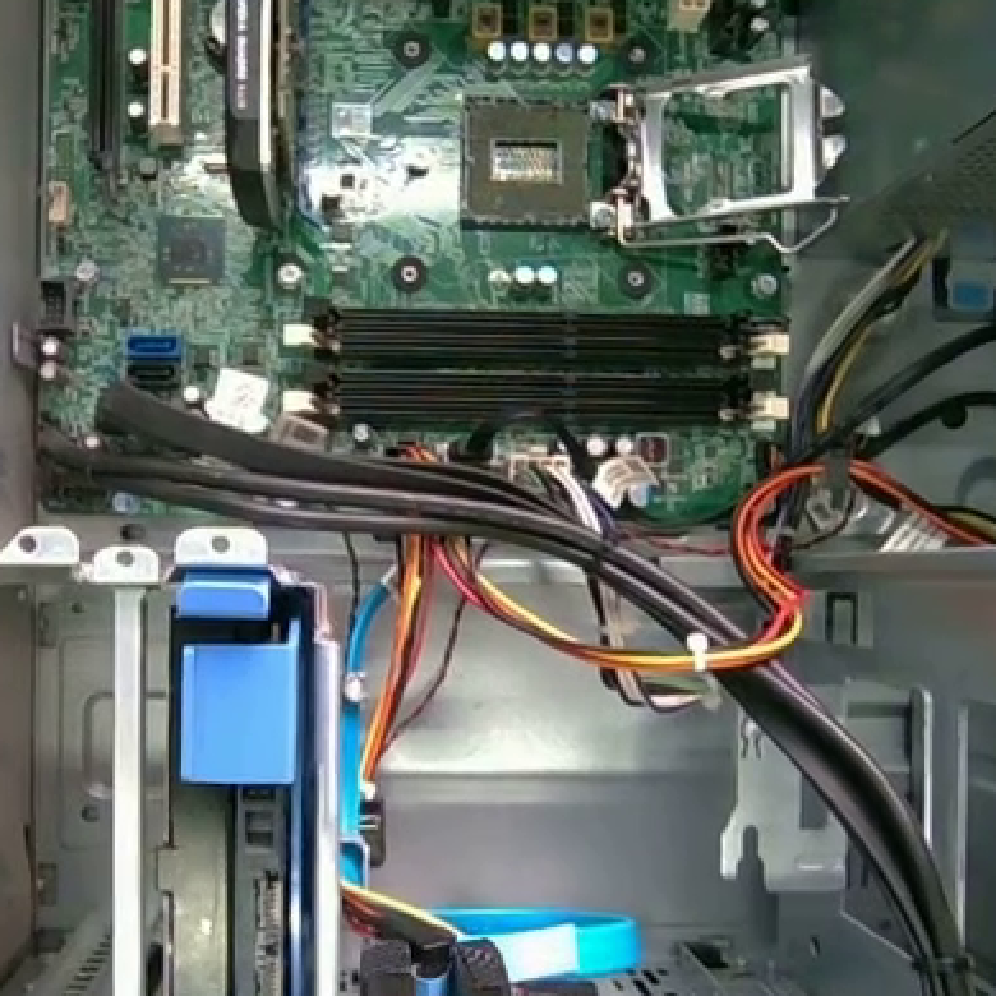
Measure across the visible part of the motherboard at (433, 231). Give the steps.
Actual size: about 22.9 cm
Edge pixels: (44, 223), (754, 239)
Size in the image = sqrt((754 - 44)^2 + (239 - 223)^2) = 710 px
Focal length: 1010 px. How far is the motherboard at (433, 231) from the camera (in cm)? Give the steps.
Depth = focal length * actual size / size in the image = 1010 * 22.9 / 710 = 32.6 cm
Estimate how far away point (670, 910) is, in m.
0.35
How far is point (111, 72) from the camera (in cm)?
32.3
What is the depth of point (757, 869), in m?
0.29
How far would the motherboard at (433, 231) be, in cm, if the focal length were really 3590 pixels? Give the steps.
Depth = focal length * actual size / size in the image = 3590 * 22.9 / 710 = 115.8 cm
